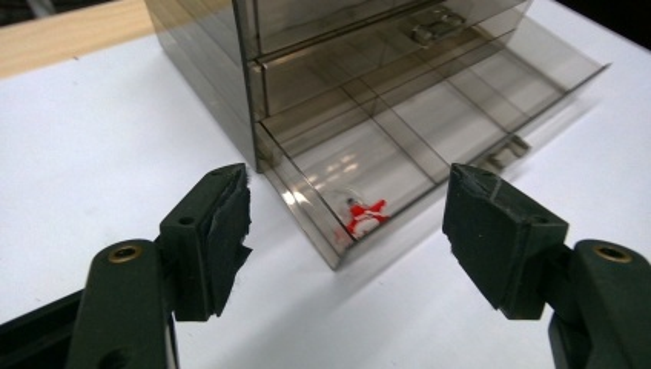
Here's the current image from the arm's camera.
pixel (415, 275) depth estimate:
6 in.
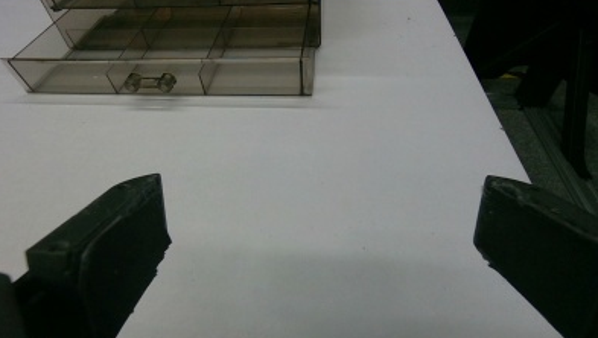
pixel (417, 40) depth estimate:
11 in.
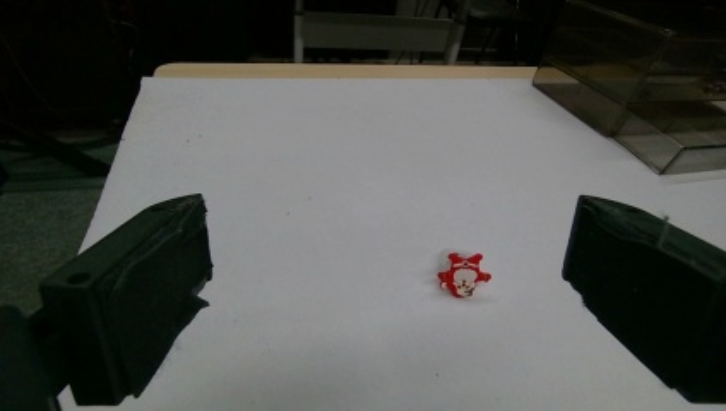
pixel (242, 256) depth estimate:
9 in.
